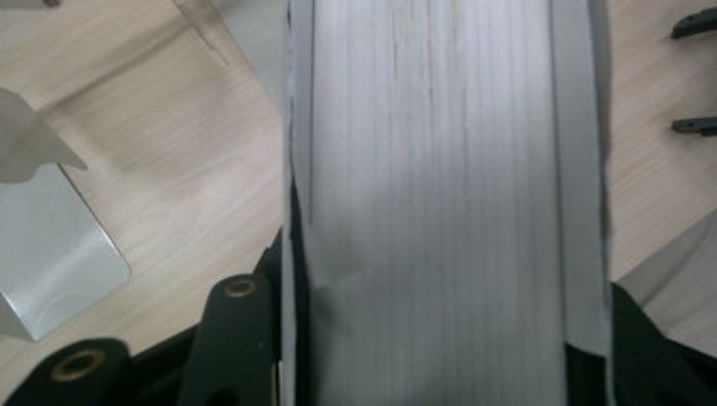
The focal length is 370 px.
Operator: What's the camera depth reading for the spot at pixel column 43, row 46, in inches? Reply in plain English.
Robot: The spot at pixel column 43, row 46 sits about 11.0 in away.
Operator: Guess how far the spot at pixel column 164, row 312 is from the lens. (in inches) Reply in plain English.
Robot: That's 11.0 in.
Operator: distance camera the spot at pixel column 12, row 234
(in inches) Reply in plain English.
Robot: It's 10.6 in away.
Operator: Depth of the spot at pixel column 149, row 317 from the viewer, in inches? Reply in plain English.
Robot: Roughly 11.0 in from the viewpoint.
